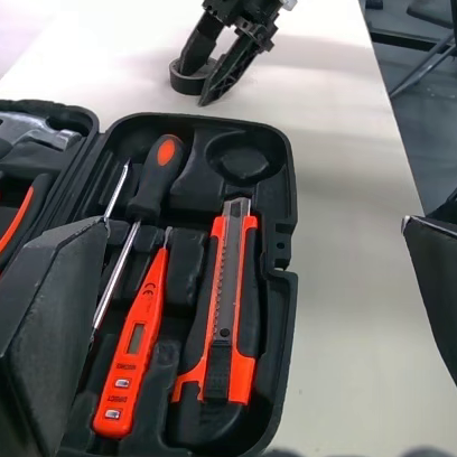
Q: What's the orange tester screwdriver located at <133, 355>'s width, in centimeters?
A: 1.8 centimeters
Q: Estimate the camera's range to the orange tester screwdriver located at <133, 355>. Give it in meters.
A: 0.214 meters
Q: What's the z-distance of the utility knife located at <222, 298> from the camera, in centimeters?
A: 23.6 centimeters
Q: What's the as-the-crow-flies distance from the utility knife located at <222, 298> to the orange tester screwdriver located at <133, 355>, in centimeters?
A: 5.4 centimeters
